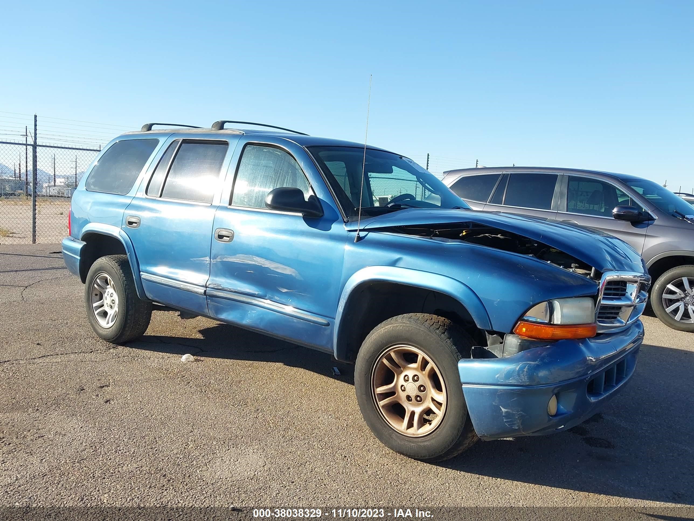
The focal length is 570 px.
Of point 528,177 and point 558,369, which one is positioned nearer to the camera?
point 558,369

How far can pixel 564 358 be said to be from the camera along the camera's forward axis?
278 cm

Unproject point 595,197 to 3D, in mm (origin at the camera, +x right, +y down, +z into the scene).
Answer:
(3271, -827, 7473)

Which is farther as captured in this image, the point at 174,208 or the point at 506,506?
the point at 174,208

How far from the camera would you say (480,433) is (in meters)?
2.88

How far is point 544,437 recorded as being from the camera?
11.8 ft

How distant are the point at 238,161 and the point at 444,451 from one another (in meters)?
2.52

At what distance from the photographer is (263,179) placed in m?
4.10

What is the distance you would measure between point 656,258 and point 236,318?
17.5ft

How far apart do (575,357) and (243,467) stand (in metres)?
1.80

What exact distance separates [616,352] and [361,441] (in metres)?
1.54

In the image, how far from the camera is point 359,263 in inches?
132

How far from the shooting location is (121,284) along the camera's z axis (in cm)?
480

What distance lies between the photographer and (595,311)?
297cm

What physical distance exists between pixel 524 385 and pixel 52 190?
43165 millimetres

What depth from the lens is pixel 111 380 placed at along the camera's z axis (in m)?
4.18

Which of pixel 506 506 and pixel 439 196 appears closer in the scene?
pixel 506 506

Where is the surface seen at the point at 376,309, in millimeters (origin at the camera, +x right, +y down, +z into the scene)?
(185, 309, 3588)

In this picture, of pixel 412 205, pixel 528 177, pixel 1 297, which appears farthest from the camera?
pixel 528 177

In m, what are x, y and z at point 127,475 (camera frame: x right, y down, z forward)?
(-1.11, 1.08, 2.87)

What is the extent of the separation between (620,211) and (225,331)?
15.6 feet

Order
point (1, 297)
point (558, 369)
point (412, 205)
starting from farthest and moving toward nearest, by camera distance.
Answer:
1. point (1, 297)
2. point (412, 205)
3. point (558, 369)

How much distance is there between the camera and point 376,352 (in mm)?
3260
